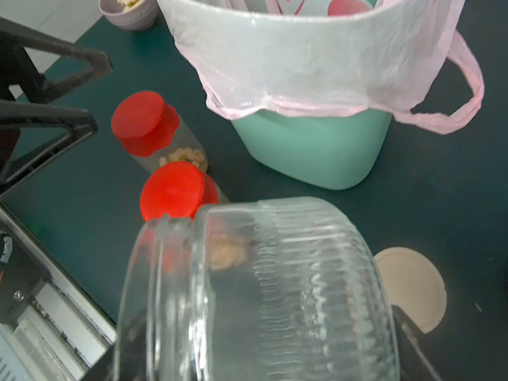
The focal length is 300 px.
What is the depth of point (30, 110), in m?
0.18
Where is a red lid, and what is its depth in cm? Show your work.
Position in the image: (144, 123)
Edges: (126, 98), (164, 147)
Size in pixels = √((164 - 126)² + (147 - 98)²) = 62 px
Real size ≈ 7.4 cm
Depth = focal length × real size / size in pixels = 300 × 7.4 / 62 = 35.8 cm
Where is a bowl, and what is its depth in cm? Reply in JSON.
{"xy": [135, 20], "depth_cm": 60.1}
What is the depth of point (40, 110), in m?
0.18
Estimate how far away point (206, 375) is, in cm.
6.5
